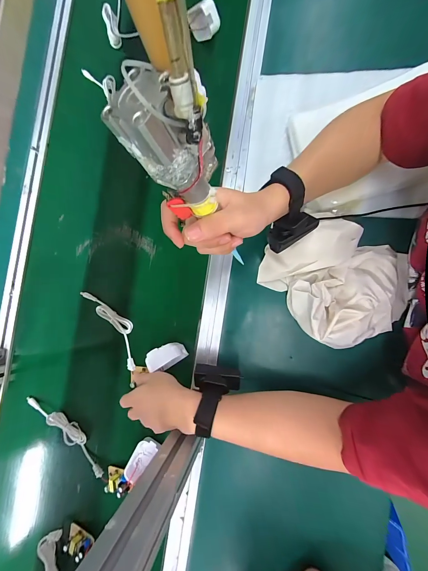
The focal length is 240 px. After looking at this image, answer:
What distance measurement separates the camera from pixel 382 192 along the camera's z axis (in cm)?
38.9

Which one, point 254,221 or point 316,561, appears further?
point 316,561

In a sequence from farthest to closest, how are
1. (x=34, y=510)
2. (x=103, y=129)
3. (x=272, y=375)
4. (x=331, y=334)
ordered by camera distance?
(x=103, y=129) → (x=34, y=510) → (x=272, y=375) → (x=331, y=334)

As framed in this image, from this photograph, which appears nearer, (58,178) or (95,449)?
(95,449)

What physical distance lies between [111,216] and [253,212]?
13.69 inches

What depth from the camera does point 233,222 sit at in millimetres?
237

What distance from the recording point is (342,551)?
0.438 metres

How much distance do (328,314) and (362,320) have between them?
45 mm

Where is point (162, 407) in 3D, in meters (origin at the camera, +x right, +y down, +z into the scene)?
(-0.074, 0.174, 0.345)

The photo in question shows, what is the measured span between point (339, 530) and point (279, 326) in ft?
1.409

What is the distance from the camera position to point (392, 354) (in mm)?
381

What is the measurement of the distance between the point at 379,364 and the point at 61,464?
659 millimetres

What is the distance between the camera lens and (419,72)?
14.78 inches

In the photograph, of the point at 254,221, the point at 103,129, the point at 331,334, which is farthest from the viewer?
the point at 103,129

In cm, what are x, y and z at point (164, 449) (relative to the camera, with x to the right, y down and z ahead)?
(-6.5, 21.5, 31.7)

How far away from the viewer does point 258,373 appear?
415 millimetres

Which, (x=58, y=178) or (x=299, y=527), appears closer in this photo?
(x=299, y=527)

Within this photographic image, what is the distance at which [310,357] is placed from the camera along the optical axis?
0.412 meters

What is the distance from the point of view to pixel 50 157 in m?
0.716

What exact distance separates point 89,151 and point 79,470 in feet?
2.799

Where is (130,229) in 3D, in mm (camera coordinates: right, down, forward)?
(-167, -111, 484)

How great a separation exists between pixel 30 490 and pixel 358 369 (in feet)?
2.213

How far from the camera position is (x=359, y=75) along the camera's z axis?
413mm
